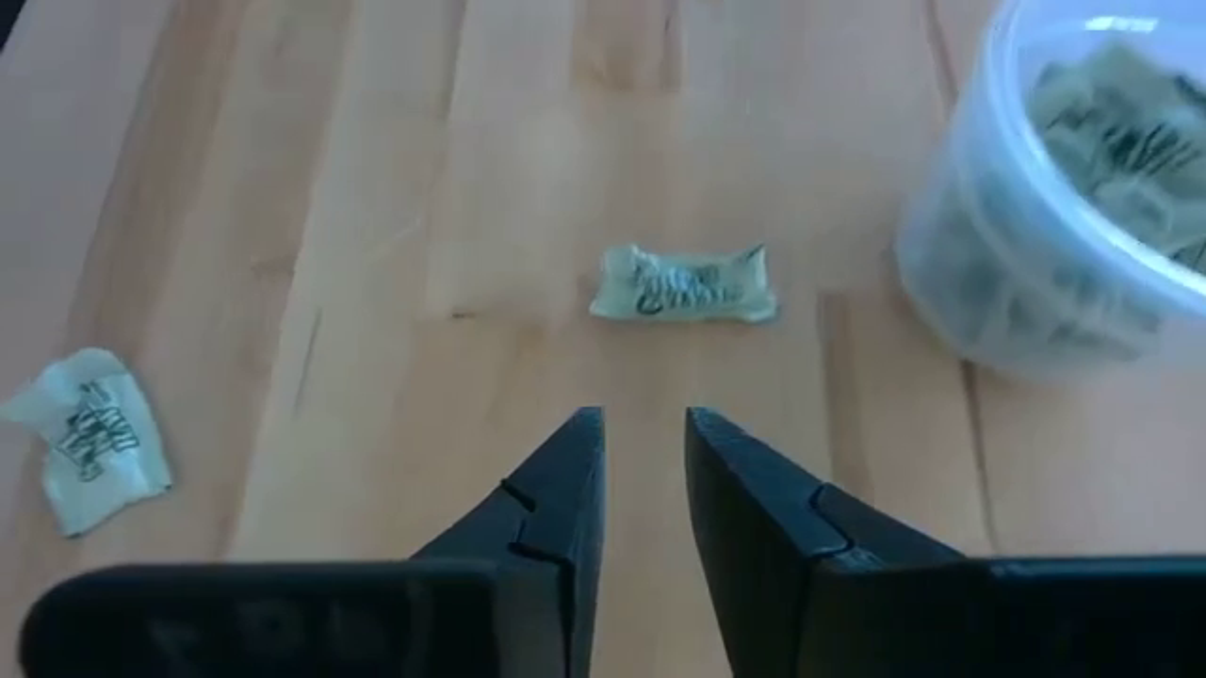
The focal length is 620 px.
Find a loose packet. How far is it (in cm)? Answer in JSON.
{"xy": [683, 283], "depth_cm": 19.5}
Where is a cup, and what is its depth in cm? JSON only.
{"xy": [1056, 189], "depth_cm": 11.7}
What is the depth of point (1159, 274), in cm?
10.9
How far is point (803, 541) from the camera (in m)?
0.061
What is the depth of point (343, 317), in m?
0.203
